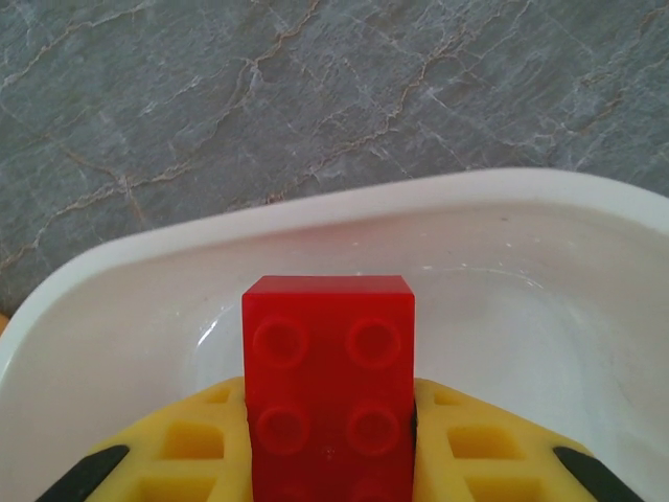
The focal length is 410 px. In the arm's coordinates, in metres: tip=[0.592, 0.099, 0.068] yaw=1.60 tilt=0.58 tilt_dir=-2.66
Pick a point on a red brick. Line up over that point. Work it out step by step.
Red brick: at (328, 356)
Going straight down, the gripper lands at: (340, 401)
Offset right in the picture ≈ 0.003 m
Offset up in the picture ≈ 0.015 m
Picture right, in the arm's axes = (cos(yaw), sin(yaw)) = (cos(1.60), sin(1.60)) = (-0.029, 1.000)
Picture up, in the arm's axes = (-sin(yaw), cos(yaw)) = (-1.000, -0.029)
Move = offset right * picture right + offset up * picture up = 0.003 * (-0.029, 1.000) + 0.015 * (-1.000, -0.029) = (-0.015, 0.003) m
Target = tip + move = (0.592, 0.099) + (-0.015, 0.003) = (0.577, 0.102) m
Length of the move = sqrt((-0.015)^2 + 0.003^2) = 0.015 m
Lined up before the move (within 0.02 m)? 0.015 < 0.02, so yes
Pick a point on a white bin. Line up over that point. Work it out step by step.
White bin: at (94, 303)
Going straight down, the gripper lands at: (340, 401)
Offset right in the picture ≈ -0.052 m
Offset up in the picture ≈ 0.023 m
Picture right, in the arm's axes = (cos(yaw), sin(yaw)) = (cos(1.60), sin(1.60)) = (-0.029, 1.000)
Picture up, in the arm's axes = (-sin(yaw), cos(yaw)) = (-1.000, -0.029)
Move = offset right * picture right + offset up * picture up = -0.052 * (-0.029, 1.000) + 0.023 * (-1.000, -0.029) = (-0.021, -0.053) m
Target = tip + move = (0.592, 0.099) + (-0.021, -0.053) = (0.571, 0.046) m
Length of the move = sqrt((-0.021)^2 + (-0.053)^2) = 0.057 m
Lined up before the move (within 0.02 m)? 0.057 >= 0.02, so no
